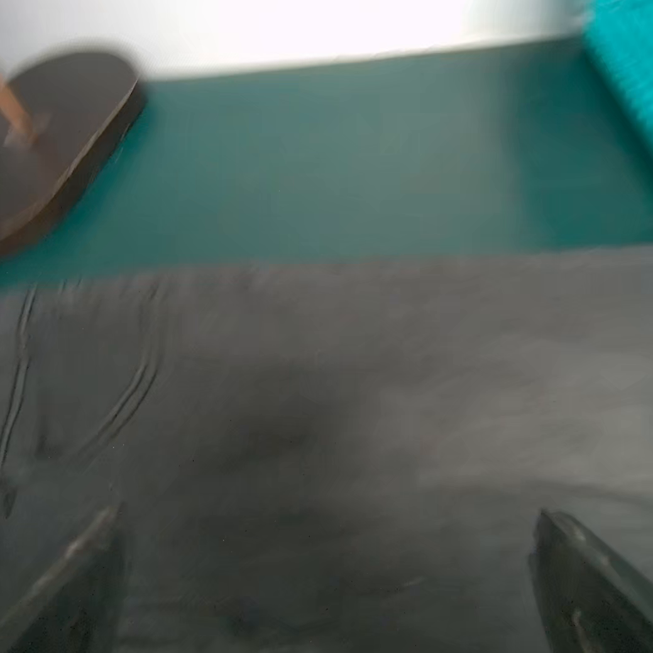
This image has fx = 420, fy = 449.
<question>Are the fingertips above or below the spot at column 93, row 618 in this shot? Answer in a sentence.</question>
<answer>In the shot, the fingertips are above the spot at column 93, row 618.</answer>
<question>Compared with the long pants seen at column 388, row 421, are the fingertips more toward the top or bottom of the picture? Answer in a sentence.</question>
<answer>The fingertips are closer to the bottom edge than the long pants seen at column 388, row 421.</answer>
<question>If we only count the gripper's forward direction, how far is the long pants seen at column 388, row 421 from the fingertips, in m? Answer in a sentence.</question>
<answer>Moving straight along its axis, the tool tip reaches the level of the long pants seen at column 388, row 421 after 0.09m.</answer>
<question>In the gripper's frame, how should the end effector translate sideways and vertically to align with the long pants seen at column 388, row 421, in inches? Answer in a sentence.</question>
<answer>The alignment correction needed for the long pants seen at column 388, row 421 in gripper coordinates is 1in right and 2in down.</answer>
